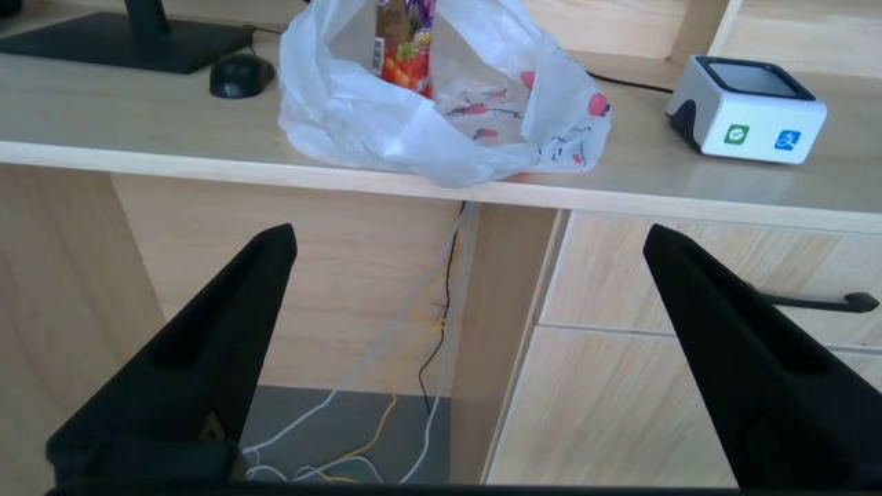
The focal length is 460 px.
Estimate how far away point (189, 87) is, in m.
0.471
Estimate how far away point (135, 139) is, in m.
0.367
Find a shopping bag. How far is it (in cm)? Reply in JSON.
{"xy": [412, 112], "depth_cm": 25.6}
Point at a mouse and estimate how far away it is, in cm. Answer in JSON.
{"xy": [243, 76], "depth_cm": 45.9}
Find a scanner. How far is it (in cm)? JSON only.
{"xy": [751, 112], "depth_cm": 40.1}
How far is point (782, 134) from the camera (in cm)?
40.8
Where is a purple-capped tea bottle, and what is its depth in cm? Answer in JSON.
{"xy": [400, 33], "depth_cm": 40.6}
